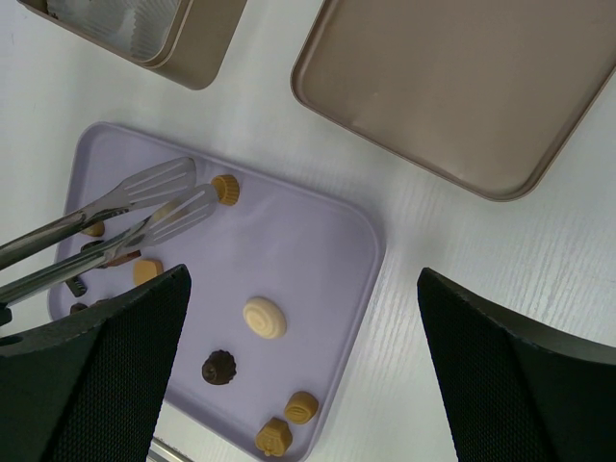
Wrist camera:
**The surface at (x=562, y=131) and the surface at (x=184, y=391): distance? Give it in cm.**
That's roughly 35.6 cm.

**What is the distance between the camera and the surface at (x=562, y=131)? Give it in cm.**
Its depth is about 22.8 cm.

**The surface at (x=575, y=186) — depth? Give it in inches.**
9.0 in.

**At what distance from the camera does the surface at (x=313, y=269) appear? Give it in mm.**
288 mm, roughly.

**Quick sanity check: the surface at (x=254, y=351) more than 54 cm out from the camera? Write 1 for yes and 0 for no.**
0

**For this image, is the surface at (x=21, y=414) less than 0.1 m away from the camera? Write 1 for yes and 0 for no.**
1

